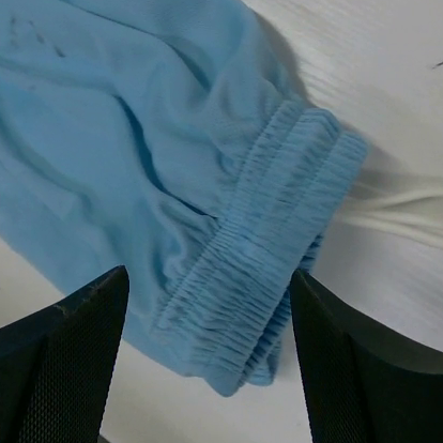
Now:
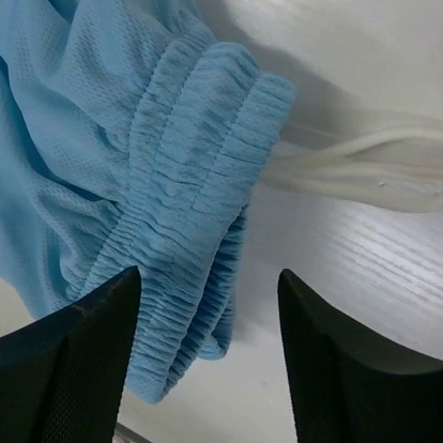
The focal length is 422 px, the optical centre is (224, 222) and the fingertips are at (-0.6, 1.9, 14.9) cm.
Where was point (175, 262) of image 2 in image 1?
[262, 267]
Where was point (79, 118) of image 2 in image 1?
[203, 149]
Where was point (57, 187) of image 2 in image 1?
[173, 201]
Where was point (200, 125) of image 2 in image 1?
[302, 158]
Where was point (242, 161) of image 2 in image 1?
[331, 186]
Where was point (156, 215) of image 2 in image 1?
[253, 227]
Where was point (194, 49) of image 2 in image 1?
[297, 109]
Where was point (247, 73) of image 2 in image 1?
[335, 128]
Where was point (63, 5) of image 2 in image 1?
[196, 74]
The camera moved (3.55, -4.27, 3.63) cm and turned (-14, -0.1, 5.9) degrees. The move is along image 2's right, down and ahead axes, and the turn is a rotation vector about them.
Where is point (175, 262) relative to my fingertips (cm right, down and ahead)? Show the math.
Same point in image 1: (262, 267)
Lens distortion: small
Without the rotation = (262, 267) rotated by (14, 0.1, -5.9) degrees = (262, 159)
Parallax in y = 159 - 262 = -103 px
Pixels from centre = 159 - 222 = -63 px
Depth = (focal length * move down - pixels from centre * move ahead) / parallax = (422 * (-4.27) - (-63) * 3.63) / (-103) = (-1801.94 - (-228.69)) / (-103) = -1573.25 / (-103) = 15.3 cm
Right of the camera = (x - centre x) * depth / focal length = (175 - 224) * 15.3 / 422 = -1.8 cm
Down from the camera = (y - centre y) * depth / focal length = (262 - 222) * 15.3 / 422 = 1.5 cm
From the fingertips = (right, down, depth) - fingertips = (-1.8, 1.5, 15.3) - (-0.6, 1.9, 14.9) = (-1.2, -0.4, 0.4) cm
Would the fingertips close on that exact spot? maybe
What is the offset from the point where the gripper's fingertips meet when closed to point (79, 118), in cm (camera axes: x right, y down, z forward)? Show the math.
Same point in image 1: (203, 149)
Lens distortion: small
Without the rotation = (203, 149) rotated by (14, 0.1, -5.9) degrees = (189, 39)
Parallax in x = 189 - 79 = 110 px
Pixels from centre = 189 - 224 = -35 px
Depth = (focal length * move right - pixels from centre * move ahead) / parallax = (422 * 3.55 - (-35) * 3.63) / 110 = (1498.1 - (-127.05)) / 110 = 1625.15 / 110 = 14.8 cm
Right of the camera = (x - centre x) * depth / focal length = (79 - 224) * 14.8 / 422 = -5.1 cm
Down from the camera = (y - centre y) * depth / focal length = (118 - 222) * 14.8 / 422 = -3.6 cm
From the fingertips = (right, down, depth) - fingertips = (-5.1, -3.6, 14.8) - (-0.6, 1.9, 14.9) = (-4.5, -5.5, -0.1) cm
Would the fingertips close on that exact spot? no
